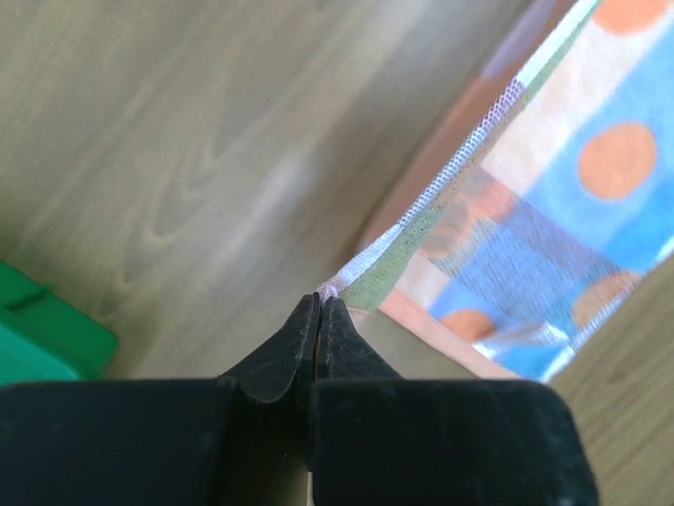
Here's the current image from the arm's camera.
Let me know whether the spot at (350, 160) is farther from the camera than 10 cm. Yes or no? Yes.
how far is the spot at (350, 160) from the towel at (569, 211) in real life ~13.1 cm.
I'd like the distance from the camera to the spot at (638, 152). ~23.1 cm.
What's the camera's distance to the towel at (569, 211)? ~23.8 cm.
